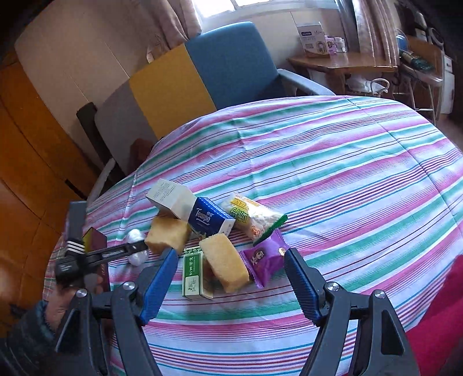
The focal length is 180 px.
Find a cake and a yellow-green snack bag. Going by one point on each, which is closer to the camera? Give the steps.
Cake: pixel (224, 262), depth: about 16.9 cm
Yellow-green snack bag: pixel (252, 217), depth: about 22.1 cm
Comparison: 16.9 < 22.1
Closer: cake
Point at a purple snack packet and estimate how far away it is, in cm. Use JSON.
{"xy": [265, 260], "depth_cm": 17.3}
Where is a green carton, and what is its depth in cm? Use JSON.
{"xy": [193, 272], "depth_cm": 20.2}
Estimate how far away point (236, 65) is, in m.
0.649
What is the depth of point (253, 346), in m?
0.139
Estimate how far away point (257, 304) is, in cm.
17.0
